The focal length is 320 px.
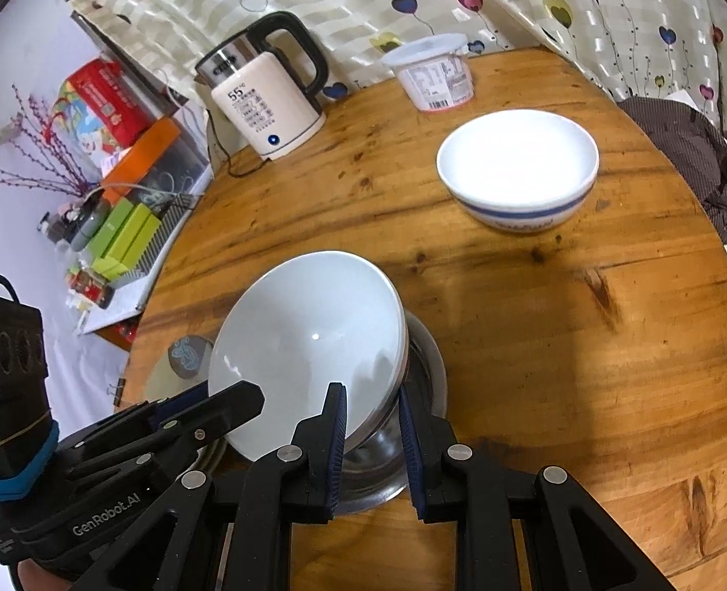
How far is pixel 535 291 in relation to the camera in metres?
0.184

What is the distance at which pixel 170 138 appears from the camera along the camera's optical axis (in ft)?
2.124

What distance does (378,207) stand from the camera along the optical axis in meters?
0.299

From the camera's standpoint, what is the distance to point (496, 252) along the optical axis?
8.35 inches

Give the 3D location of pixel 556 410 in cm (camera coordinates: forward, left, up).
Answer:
(14.2, -10.7, -6.2)

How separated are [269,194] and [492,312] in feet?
1.200

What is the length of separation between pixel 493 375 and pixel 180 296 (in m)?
0.435

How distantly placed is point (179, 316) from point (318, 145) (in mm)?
333

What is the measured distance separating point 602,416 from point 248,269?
0.364 meters

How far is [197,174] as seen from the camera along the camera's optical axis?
0.761m

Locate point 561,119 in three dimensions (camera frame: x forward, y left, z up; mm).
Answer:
(168, -142, 130)

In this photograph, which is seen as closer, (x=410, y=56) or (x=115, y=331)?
(x=410, y=56)

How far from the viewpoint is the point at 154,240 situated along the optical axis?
1.928ft

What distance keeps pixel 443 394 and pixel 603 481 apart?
0.107m

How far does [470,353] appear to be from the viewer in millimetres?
185

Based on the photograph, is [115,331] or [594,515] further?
[115,331]

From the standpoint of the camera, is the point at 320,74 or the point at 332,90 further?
the point at 332,90

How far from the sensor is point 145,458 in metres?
0.081

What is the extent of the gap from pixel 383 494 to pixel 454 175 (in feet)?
0.642

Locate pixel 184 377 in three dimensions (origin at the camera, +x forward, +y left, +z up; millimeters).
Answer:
(274, 181, -81)

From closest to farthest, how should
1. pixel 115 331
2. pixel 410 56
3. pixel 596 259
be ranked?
pixel 596 259
pixel 410 56
pixel 115 331

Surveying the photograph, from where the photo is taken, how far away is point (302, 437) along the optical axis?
0.280 feet

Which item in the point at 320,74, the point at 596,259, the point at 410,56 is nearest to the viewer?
the point at 596,259
